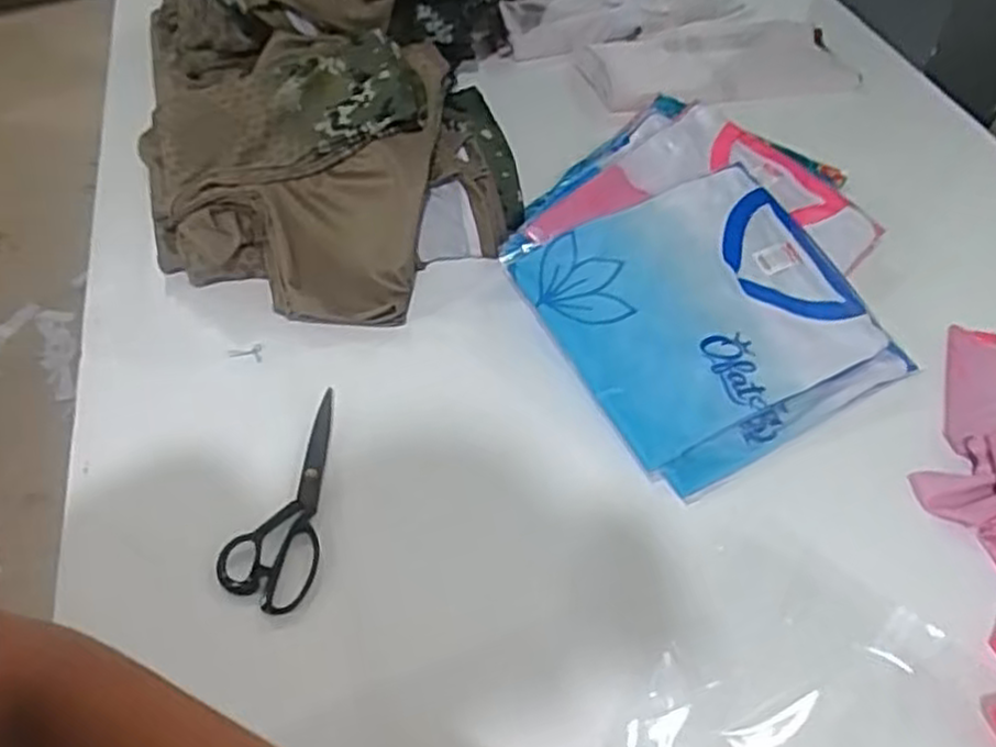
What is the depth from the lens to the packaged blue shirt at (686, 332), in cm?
82.4
